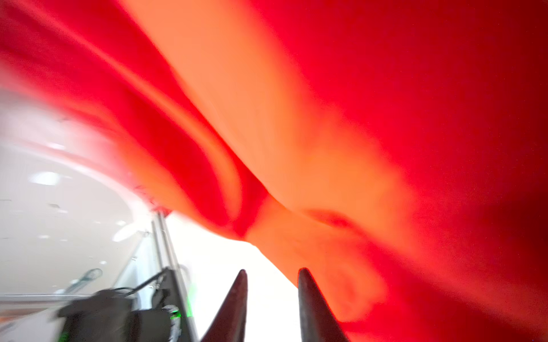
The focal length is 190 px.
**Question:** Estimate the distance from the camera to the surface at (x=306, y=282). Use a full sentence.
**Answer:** The estimated depth of the surface at (x=306, y=282) from the camera is 8.1 cm.

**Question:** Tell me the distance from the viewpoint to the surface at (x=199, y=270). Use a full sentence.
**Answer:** The estimated depth of the surface at (x=199, y=270) from the camera is 35.3 cm.

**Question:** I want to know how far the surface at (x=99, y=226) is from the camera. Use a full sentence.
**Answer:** The surface at (x=99, y=226) sits 49.0 cm from the camera.

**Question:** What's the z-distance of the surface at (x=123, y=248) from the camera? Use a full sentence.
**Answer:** In camera coordinates, the surface at (x=123, y=248) has a depth of 53.9 cm.

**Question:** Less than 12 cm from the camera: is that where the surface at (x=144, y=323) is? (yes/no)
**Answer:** no

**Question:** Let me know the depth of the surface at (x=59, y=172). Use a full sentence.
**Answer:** From the look of it, the surface at (x=59, y=172) is 40.8 cm from the camera.

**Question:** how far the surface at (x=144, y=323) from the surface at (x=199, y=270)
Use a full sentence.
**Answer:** From the surface at (x=144, y=323) to the surface at (x=199, y=270) it is 9.7 cm.

